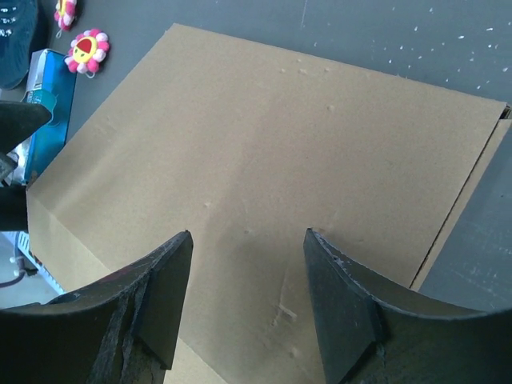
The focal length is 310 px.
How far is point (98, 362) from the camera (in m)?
0.06
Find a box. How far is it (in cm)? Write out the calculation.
Position in the image: (50, 82)
Edge pixels: (31, 181), (58, 52)
Apparent span = sqrt((58 - 31)**2 + (181 - 52)**2) = 132 px
Actual span ~ 18.2 cm
Depth = focal length * actual span / apparent span = 310 * 18.2 / 132 = 42.7 cm
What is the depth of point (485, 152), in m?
0.14
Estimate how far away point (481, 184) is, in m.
0.20
